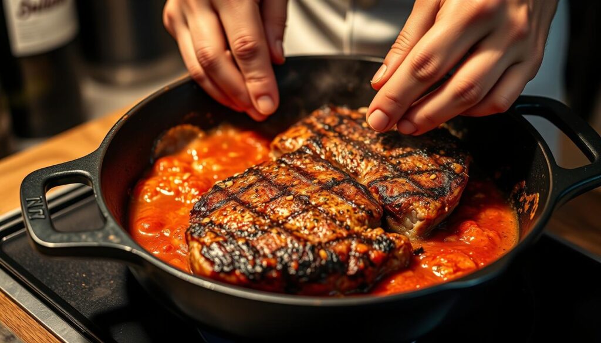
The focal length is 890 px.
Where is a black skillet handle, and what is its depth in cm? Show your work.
Pixel: (68, 240)
Endpoints: (31, 173), (119, 259)
Span in the image = sqrt((119 - 31)**2 + (259 - 173)**2) = 123 px
Physical span ~ 7.7 cm
Depth = focal length * physical span / span in the image = 890 * 7.7 / 123 = 55.7 cm
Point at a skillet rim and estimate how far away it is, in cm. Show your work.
Pixel: (325, 299)
Endpoints: (98, 199), (530, 242)
Span in the image = sqrt((530 - 98)**2 + (242 - 199)**2) = 434 px
Physical span ~ 26.0 cm
Depth = focal length * physical span / span in the image = 890 * 26.0 / 434 = 53.3 cm
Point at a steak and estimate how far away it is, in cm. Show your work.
Pixel: (293, 230)
Endpoints: (190, 221), (408, 240)
Span in the image = sqrt((408 - 190)**2 + (240 - 221)**2) = 219 px
Physical span ~ 14.9 cm
Depth = focal length * physical span / span in the image = 890 * 14.9 / 219 = 60.6 cm
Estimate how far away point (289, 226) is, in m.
0.604
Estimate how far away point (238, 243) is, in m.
0.586
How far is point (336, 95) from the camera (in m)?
0.807
